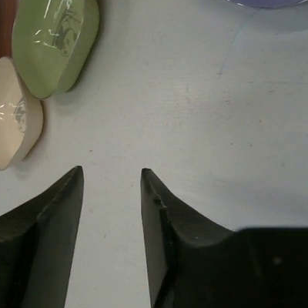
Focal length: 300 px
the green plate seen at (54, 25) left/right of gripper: left
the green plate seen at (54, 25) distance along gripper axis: 0.274m
